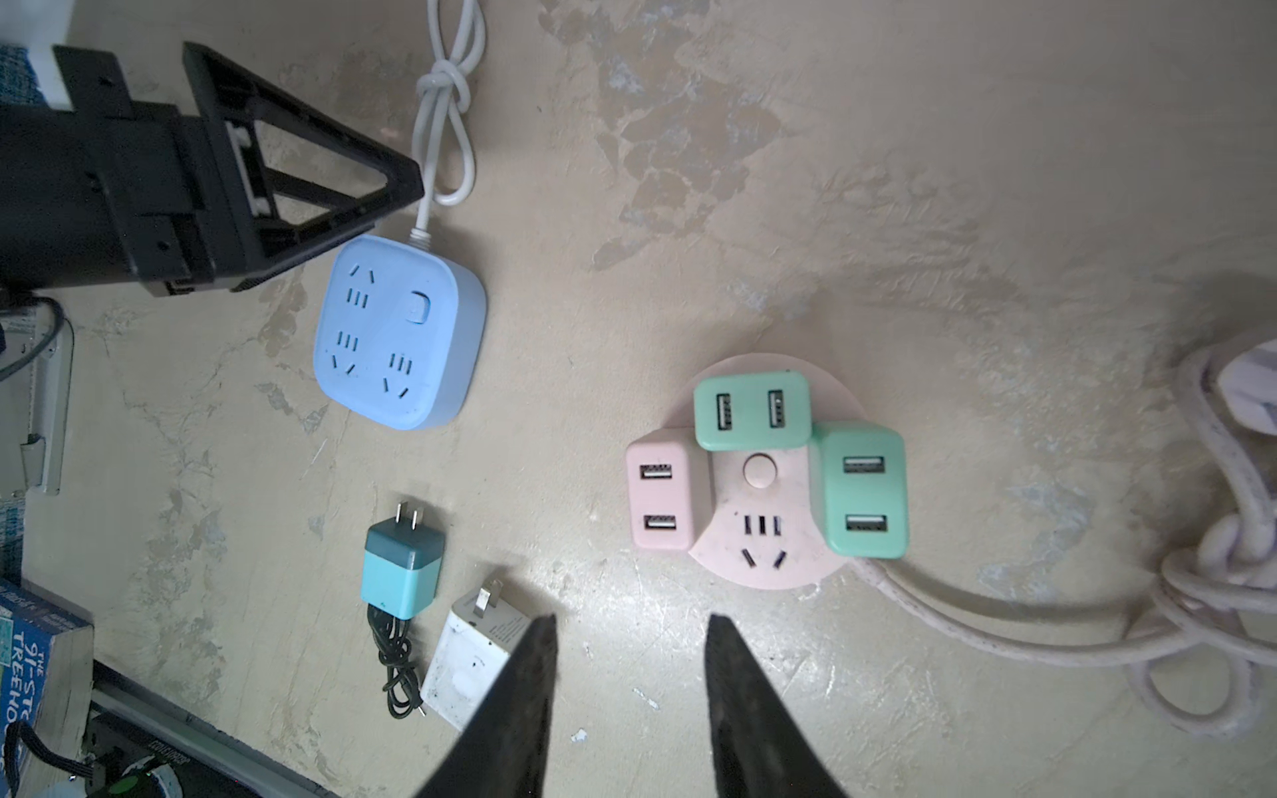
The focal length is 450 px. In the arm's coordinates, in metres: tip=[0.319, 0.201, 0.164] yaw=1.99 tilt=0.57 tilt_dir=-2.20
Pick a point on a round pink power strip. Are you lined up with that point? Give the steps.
Round pink power strip: pixel (761, 545)
Going straight down, the gripper lands at: (695, 547)
Error right in the image ≈ 0.022 m
Error up in the image ≈ -0.009 m
Image right, in the arm's axes = (cos(yaw), sin(yaw)) = (cos(1.99), sin(1.99)) = (-0.407, 0.913)
Image up, in the arm's axes = (-sin(yaw), cos(yaw)) = (-0.913, -0.407)
Move = error right · image right + error up · image up = 0.022 · (-0.407, 0.913) + (-0.009) · (-0.913, -0.407) = (-0.001, 0.024) m
Goal = tip + move = (0.319, 0.201) + (-0.001, 0.024) = (0.318, 0.225) m
Length of the move = √((-0.001)² + 0.024²) = 0.024 m
Lined up (within 0.02 m)? 0.024 ≥ 0.02, so no
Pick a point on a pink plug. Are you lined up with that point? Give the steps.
Pink plug: pixel (660, 497)
Going straight down, the gripper lands at: (695, 547)
Error right in the image ≈ -0.012 m
Error up in the image ≈ 0.017 m
Image right, in the arm's axes = (cos(yaw), sin(yaw)) = (cos(1.99), sin(1.99)) = (-0.407, 0.913)
Image up, in the arm's axes = (-sin(yaw), cos(yaw)) = (-0.913, -0.407)
Move = error right · image right + error up · image up = -0.012 · (-0.407, 0.913) + 0.017 · (-0.913, -0.407) = (-0.011, -0.018) m
Goal = tip + move = (0.319, 0.201) + (-0.011, -0.018) = (0.308, 0.183) m
Length of the move = √((-0.011)² + (-0.018)²) = 0.021 m
Lined up (within 0.02 m)? 0.021 ≥ 0.02, so no
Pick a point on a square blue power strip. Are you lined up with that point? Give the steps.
Square blue power strip: pixel (401, 332)
Going straight down, the gripper lands at: (695, 547)
Error right in the image ≈ -0.178 m
Error up in the image ≈ 0.088 m
Image right, in the arm's axes = (cos(yaw), sin(yaw)) = (cos(1.99), sin(1.99)) = (-0.407, 0.913)
Image up, in the arm's axes = (-sin(yaw), cos(yaw)) = (-0.913, -0.407)
Move = error right · image right + error up · image up = -0.178 · (-0.407, 0.913) + 0.088 · (-0.913, -0.407) = (-0.008, -0.198) m
Goal = tip + move = (0.319, 0.201) + (-0.008, -0.198) = (0.311, 0.003) m
Length of the move = √((-0.008)² + (-0.198)²) = 0.198 m
Lined up (within 0.02 m)? 0.198 ≥ 0.02, so no
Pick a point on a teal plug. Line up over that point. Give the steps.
Teal plug: pixel (403, 573)
Going straight down, the gripper lands at: (695, 547)
Error right in the image ≈ -0.182 m
Error up in the image ≈ -0.045 m
Image right, in the arm's axes = (cos(yaw), sin(yaw)) = (cos(1.99), sin(1.99)) = (-0.407, 0.913)
Image up, in the arm's axes = (-sin(yaw), cos(yaw)) = (-0.913, -0.407)
Move = error right · image right + error up · image up = -0.182 · (-0.407, 0.913) + (-0.045) · (-0.913, -0.407) = (0.115, -0.148) m
Goal = tip + move = (0.319, 0.201) + (0.115, -0.148) = (0.434, 0.053) m
Length of the move = √(0.115² + (-0.148)²) = 0.187 m
Lined up already (within 0.02 m)? 0.187 ≥ 0.02, so no
